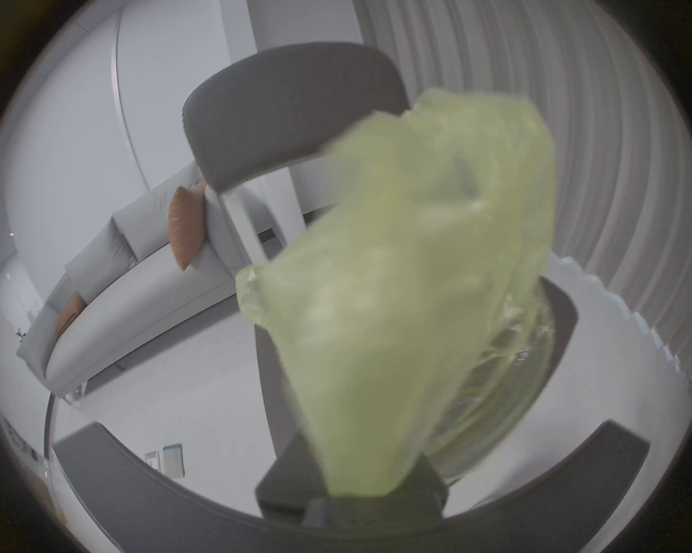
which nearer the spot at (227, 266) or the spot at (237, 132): the spot at (237, 132)
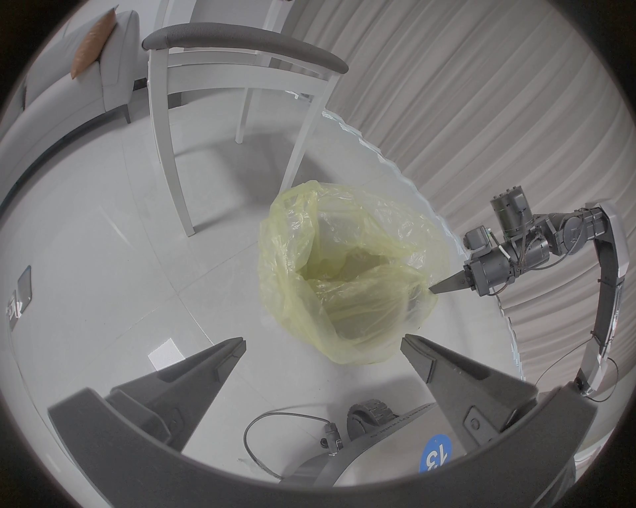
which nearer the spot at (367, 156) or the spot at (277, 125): the spot at (277, 125)
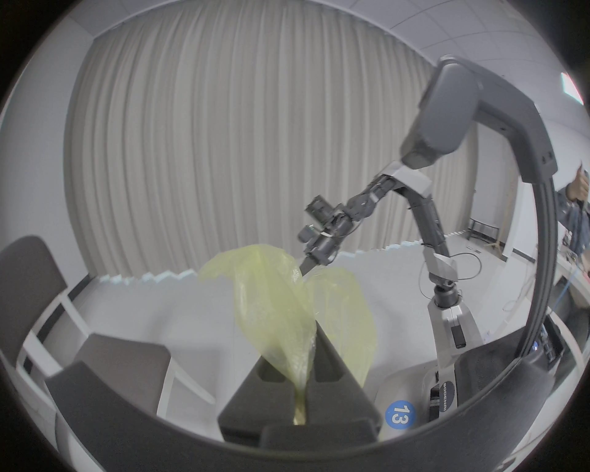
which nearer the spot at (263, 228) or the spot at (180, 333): the spot at (180, 333)
